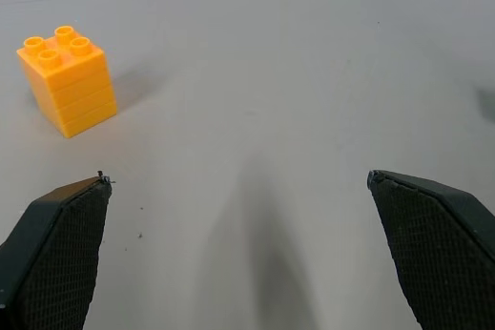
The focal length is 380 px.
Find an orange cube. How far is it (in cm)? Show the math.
Pixel: (66, 80)
Opposite edges: (53, 35), (90, 127)
Size in pixels = √((90 - 53)² + (127 - 35)²) = 99 px
Real size ≈ 4.9 cm
Distance from the camera = focal length · real size / size in pixels = 380 · 4.9 / 99 = 18.8 cm
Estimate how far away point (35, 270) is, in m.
0.060
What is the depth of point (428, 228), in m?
0.076
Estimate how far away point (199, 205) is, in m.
0.160
